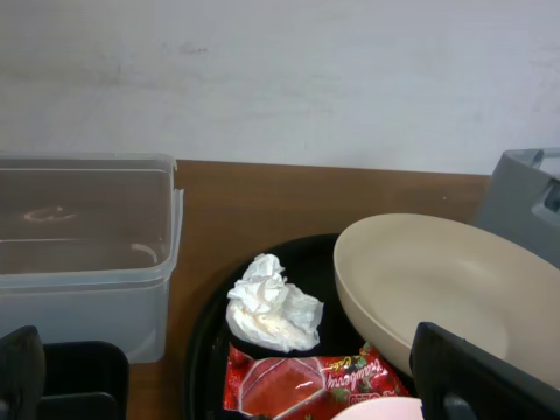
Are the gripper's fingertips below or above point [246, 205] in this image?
The gripper's fingertips appear below point [246, 205] in the image.
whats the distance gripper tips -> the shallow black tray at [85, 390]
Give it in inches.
About 8.3 in straight-line.
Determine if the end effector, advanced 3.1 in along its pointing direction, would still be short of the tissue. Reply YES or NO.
YES
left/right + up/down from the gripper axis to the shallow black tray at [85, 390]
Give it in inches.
In the end effector's frame, pointing the fingers straight at the shallow black tray at [85, 390] calls for a shift of 4.0 in left and 5.9 in down.
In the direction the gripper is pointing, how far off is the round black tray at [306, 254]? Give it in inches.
About 10.9 in.
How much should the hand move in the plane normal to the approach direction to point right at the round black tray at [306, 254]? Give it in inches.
In gripper coordinates, pointing the fingers straight at the round black tray at [306, 254] calls for a shift of 3.1 in right and 6.0 in down.
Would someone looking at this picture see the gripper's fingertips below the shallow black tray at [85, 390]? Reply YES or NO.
NO.
